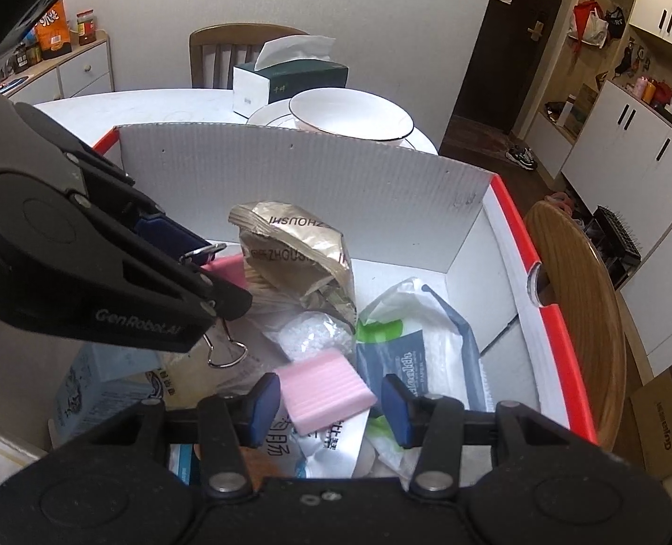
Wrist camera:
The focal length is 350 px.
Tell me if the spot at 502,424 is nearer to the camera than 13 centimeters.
Yes
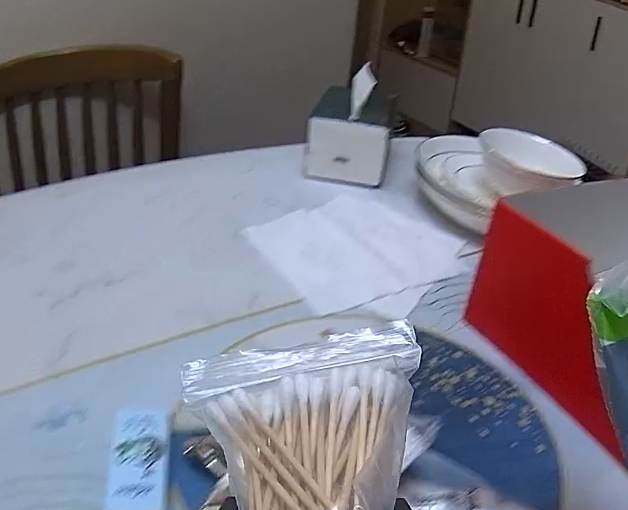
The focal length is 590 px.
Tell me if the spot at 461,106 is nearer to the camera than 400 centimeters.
Yes
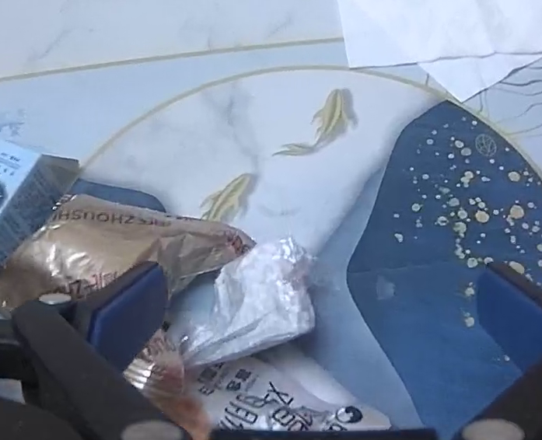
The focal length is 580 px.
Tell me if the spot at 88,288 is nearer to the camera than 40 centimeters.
Yes
